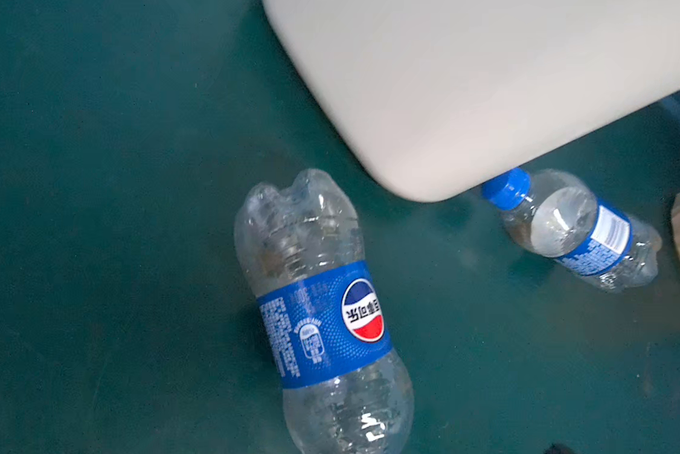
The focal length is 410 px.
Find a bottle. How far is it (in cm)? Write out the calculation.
Pixel: (348, 394)
Opposite edges: (280, 375), (390, 342)
Apparent size = √((390 - 280)² + (375 - 342)²) = 115 px
Physical size ≈ 5.1 cm
Distance = focal length · physical size / apparent size = 410 · 5.1 / 115 = 18.2 cm
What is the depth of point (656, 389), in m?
0.382
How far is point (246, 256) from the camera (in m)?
0.187
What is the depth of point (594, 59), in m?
0.154
